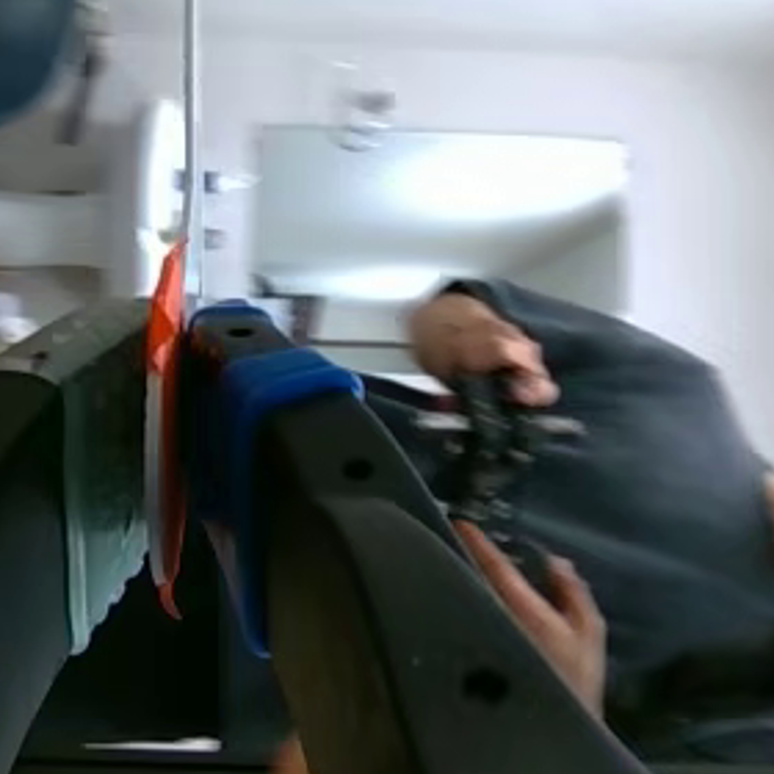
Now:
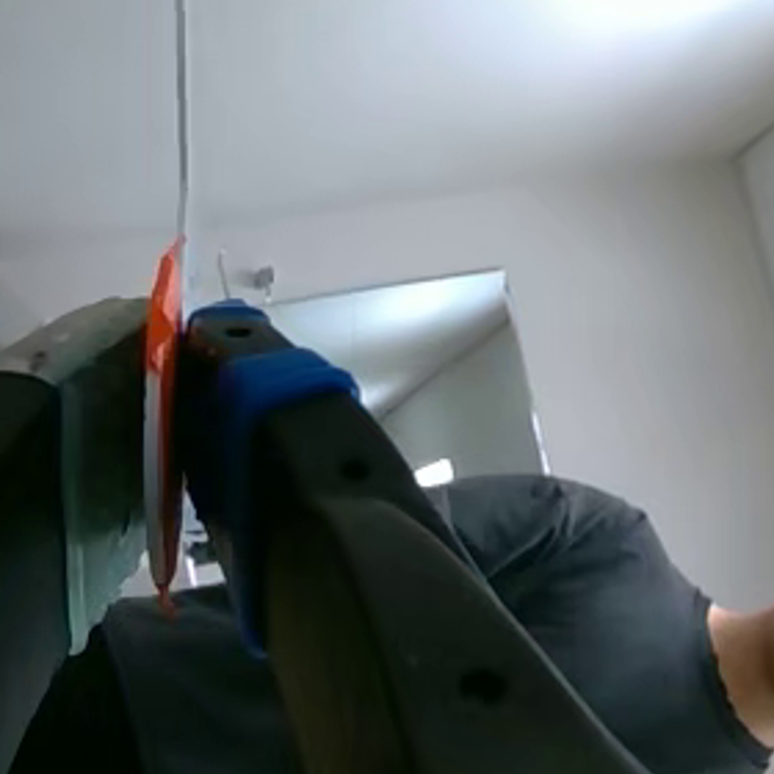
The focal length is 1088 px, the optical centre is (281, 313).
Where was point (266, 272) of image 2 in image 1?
[387, 97]
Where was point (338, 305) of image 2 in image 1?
[449, 148]
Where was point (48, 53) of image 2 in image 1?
out of view
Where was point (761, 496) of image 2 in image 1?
out of view
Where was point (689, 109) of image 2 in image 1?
out of view
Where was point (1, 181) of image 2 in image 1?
out of view
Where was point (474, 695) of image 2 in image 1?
on the gripper
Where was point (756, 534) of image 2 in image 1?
out of view
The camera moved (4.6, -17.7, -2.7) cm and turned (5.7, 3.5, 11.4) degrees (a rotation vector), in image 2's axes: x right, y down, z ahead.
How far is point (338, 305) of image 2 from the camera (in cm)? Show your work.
In image 1: (449, 148)
Lens distortion: small
Without the rotation = (449, 148) rotated by (-5.7, -3.5, -11.4) degrees = (356, 235)
Shift in y = 235 - 305 = -70 px
Pixels from centre = 235 - 313 = -78 px
Depth = (focal length * move down - pixels from centre * move ahead) / shift = (1088 * (-17.7) - (-78) * (-2.7)) / (-70) = (-19257.6 - 210.6) / (-70) = -19468.2 / (-70) = 278.1 cm
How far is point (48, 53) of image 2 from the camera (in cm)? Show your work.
In image 1: out of view, so can't triangulate
Estimated depth: about 185.0 cm
